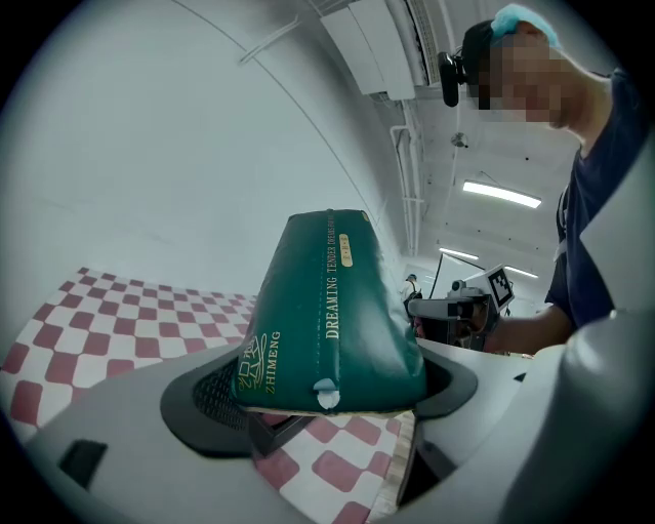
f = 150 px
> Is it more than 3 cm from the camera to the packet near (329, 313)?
yep
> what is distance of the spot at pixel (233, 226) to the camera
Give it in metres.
Close to 0.776 m.
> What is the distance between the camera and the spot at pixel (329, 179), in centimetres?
It's roughly 134.3 cm from the lens.
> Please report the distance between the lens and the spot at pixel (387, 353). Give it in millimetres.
Around 63 mm.
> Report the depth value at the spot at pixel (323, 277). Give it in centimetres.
The depth is 9.5 cm.
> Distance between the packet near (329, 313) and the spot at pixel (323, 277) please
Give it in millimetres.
Best guess: 24 mm.
